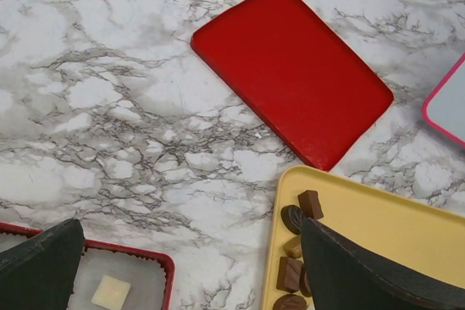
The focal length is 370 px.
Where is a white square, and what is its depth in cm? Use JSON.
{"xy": [111, 293], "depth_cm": 32.9}
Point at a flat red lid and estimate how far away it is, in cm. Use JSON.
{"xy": [290, 74], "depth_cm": 50.2}
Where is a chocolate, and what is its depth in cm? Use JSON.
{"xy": [290, 274], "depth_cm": 38.6}
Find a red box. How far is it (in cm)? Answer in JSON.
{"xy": [164, 261], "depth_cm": 33.6}
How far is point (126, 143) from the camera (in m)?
0.41
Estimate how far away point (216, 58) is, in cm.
47.8
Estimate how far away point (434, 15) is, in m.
0.65
